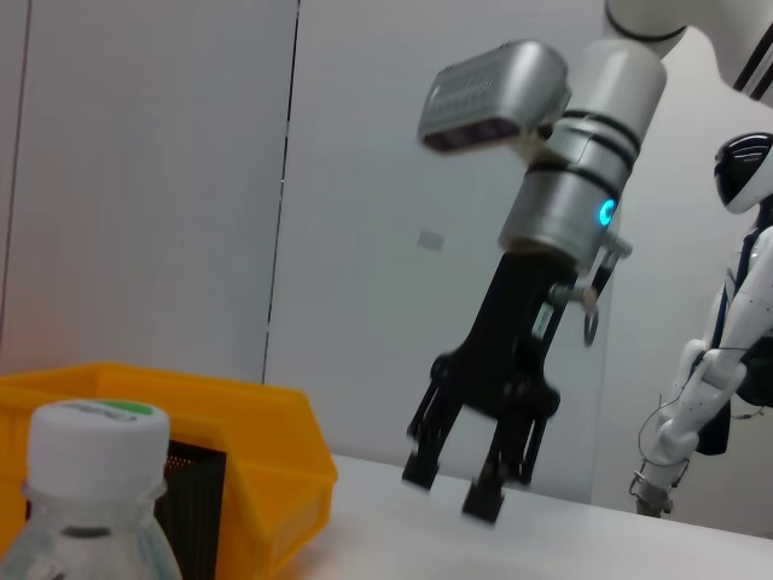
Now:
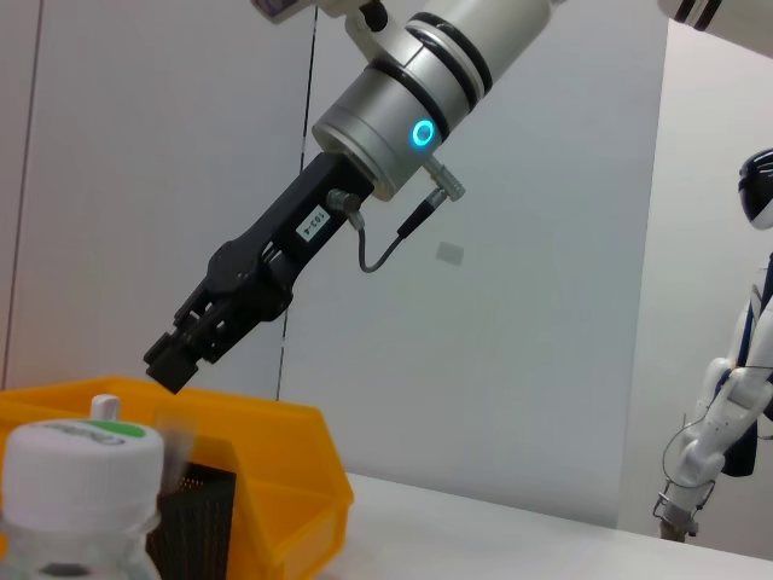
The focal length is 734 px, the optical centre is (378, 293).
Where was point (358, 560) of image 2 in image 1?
[342, 535]
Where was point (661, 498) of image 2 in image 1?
[637, 476]
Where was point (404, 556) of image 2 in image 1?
[386, 531]
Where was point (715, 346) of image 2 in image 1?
[692, 326]
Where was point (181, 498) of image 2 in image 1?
[174, 476]
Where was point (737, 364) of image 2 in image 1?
[711, 345]
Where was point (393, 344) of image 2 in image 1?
[375, 329]
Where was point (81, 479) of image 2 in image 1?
[97, 452]
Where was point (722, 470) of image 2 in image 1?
[696, 449]
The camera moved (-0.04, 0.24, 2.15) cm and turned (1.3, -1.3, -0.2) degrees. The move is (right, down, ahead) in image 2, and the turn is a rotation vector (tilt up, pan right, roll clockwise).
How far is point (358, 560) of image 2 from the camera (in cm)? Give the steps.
Same point in image 1: (342, 535)
Lens distortion: small
Without the rotation = (342, 535) rotated by (-1.3, 1.3, 0.2) degrees = (358, 553)
Disparity in y = 553 − 560 = -7 px, too small to triangulate
Estimated depth ≈ 56.9 cm
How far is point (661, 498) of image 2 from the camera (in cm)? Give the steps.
Same point in image 1: (637, 476)
Lens distortion: small
Without the rotation = (637, 476) rotated by (-1.3, 1.3, 0.2) degrees = (657, 496)
Disparity in x = 657 − 661 = -4 px, too small to triangulate
Estimated depth ≈ 177.8 cm
